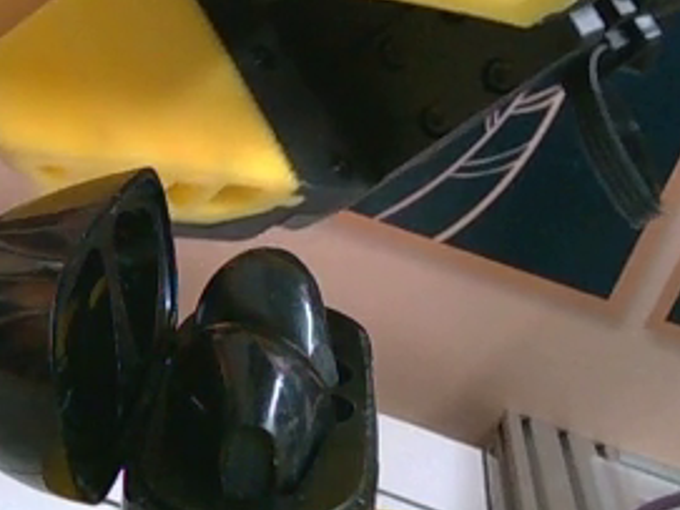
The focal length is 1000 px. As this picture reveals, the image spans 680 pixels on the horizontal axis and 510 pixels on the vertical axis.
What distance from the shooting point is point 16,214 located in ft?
0.308

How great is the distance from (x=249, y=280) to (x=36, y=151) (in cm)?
7.1

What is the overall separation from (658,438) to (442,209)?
9.74 inches

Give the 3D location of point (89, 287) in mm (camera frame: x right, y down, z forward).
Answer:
(-22, 3, 86)

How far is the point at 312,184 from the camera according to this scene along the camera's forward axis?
0.599ft

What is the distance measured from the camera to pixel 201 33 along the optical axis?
17.9 centimetres

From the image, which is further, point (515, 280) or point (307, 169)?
point (515, 280)

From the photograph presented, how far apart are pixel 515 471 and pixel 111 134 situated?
0.609 metres

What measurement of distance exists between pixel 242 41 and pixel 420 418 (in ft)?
2.108

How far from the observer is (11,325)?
81mm

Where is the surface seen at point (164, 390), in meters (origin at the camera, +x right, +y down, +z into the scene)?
(-0.015, 0.011, 0.082)

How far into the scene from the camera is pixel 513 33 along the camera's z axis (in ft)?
0.570

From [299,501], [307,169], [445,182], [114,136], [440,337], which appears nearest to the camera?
[299,501]

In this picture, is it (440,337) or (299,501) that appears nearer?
(299,501)

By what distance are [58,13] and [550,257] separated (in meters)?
0.620

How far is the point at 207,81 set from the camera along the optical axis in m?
0.175

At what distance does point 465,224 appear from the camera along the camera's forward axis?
0.739 m

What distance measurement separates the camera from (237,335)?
8.1 centimetres

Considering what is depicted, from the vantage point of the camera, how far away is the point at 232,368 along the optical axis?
7.9 centimetres

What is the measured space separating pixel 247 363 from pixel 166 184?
0.092 metres

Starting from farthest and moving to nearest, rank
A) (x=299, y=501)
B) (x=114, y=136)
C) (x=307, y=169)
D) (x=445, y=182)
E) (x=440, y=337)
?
(x=440, y=337)
(x=445, y=182)
(x=307, y=169)
(x=114, y=136)
(x=299, y=501)

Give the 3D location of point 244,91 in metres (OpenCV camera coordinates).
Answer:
(-0.018, -0.030, 0.180)
